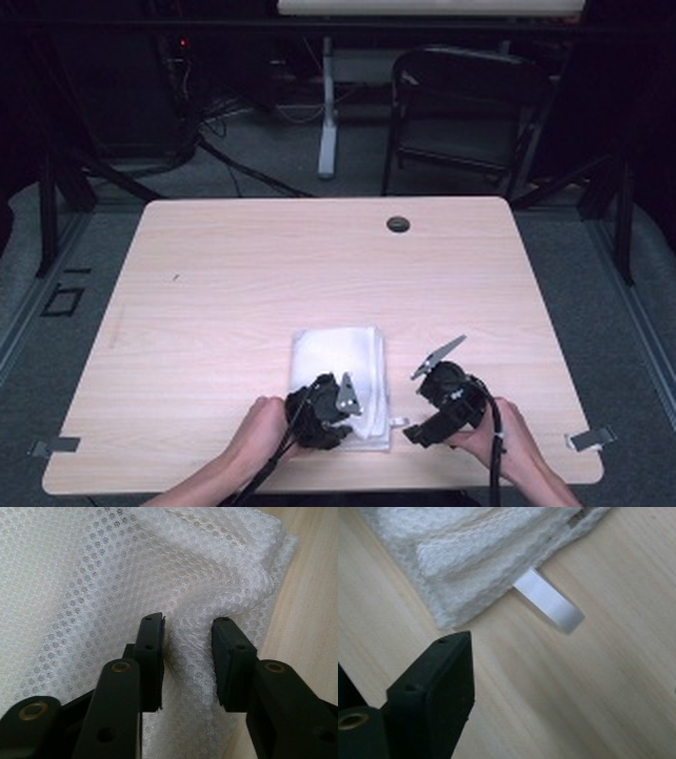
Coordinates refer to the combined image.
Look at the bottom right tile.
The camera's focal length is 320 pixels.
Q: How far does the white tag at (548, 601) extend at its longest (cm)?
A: 3.0
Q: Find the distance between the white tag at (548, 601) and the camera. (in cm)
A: 13.0
